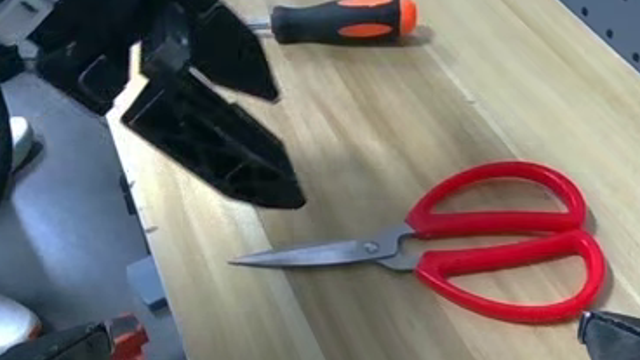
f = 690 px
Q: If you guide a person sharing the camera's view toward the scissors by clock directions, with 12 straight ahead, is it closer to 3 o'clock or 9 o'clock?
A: 3 o'clock.
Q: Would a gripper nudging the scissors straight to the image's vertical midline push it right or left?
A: Left.
